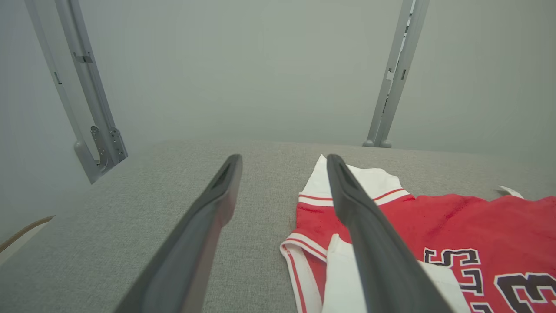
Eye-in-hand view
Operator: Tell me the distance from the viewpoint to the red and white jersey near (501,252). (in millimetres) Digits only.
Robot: 228
